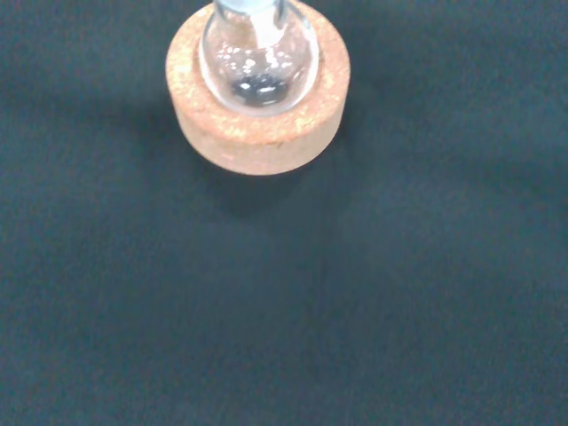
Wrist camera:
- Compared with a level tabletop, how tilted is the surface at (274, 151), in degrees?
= 88
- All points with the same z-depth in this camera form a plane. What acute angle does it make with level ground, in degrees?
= 23
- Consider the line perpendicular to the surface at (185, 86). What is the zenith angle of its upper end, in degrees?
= 9
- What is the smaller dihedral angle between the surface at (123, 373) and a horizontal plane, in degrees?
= 0
